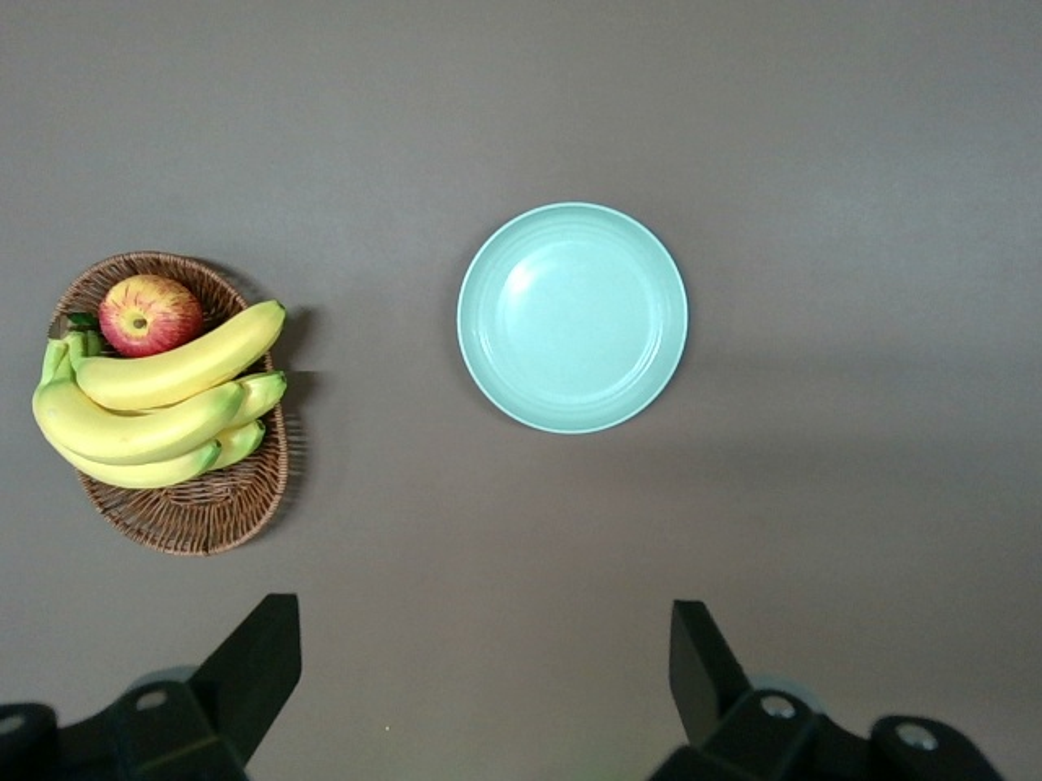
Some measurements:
Question: will need to grip the plate located at x=573, y=301, how wide is it
Use cm. Leave out the unit.
Answer: 19.6

Question: How much distance separates the camera from the brown wicker basket? Use cm. Leave out the unit.
Answer: 60.3

